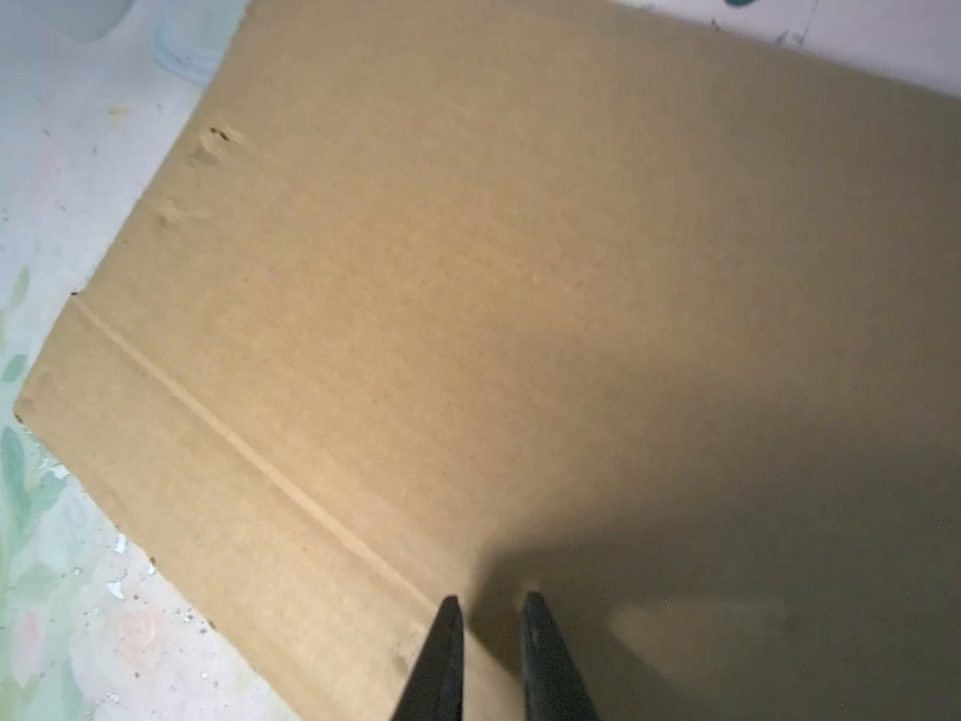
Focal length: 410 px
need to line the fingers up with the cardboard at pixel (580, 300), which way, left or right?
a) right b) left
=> a) right
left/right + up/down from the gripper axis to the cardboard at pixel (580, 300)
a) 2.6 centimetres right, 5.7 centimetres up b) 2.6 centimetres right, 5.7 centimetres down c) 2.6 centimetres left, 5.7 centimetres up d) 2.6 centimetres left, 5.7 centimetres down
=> a) 2.6 centimetres right, 5.7 centimetres up
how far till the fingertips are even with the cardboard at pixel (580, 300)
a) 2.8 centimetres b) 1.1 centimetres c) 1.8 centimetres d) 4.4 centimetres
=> d) 4.4 centimetres
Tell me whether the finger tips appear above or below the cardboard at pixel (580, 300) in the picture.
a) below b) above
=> a) below
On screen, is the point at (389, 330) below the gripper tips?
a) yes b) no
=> b) no
